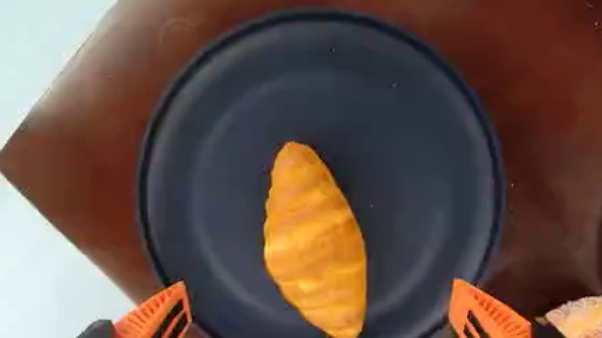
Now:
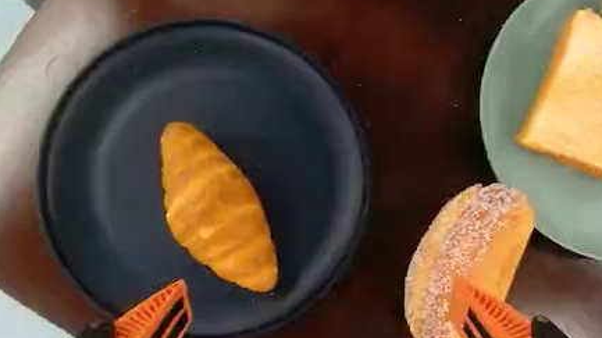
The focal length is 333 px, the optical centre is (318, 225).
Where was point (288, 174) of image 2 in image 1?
[401, 222]
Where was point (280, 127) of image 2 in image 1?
[408, 166]
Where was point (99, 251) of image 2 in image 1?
[188, 252]
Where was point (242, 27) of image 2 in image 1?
[401, 34]
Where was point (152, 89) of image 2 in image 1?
[274, 88]
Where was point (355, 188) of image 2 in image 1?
[473, 260]
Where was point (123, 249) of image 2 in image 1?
[211, 255]
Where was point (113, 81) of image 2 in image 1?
[233, 70]
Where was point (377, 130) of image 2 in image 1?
[519, 194]
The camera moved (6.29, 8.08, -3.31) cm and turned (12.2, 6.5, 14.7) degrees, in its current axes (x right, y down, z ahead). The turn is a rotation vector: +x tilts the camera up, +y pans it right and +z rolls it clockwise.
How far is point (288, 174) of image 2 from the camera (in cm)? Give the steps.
Match in image 1: (401, 222)
Lens distortion: small
Corrected for the turn = (401, 222) rotated by (-12.2, -6.5, -14.7) degrees = (369, 276)
Parallax in y = 276 - 174 = 102 px
Pixels from centre = 276 - 225 = 51 px
Depth = (focal length × move down - pixels from centre × move ahead) / parallax = (333 × 8.08 - 51 × (-3.31)) / 102 = (2690.64 - (-168.81)) / 102 = 2859.45 / 102 = 28.0 cm
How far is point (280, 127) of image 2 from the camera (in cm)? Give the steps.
Match in image 1: (408, 166)
Lens distortion: small
Corrected for the turn = (408, 166) rotated by (-12.2, -6.5, -14.7) degrees = (359, 222)
Parallax in y = 222 - 127 = 95 px
Pixels from centre = 222 - 225 = -3 px
Depth = (focal length × move down - pixels from centre × move ahead) / parallax = (333 × 8.08 - (-3) × (-3.31)) / 95 = (2690.64 - 9.93) / 95 = 2680.71 / 95 = 28.2 cm
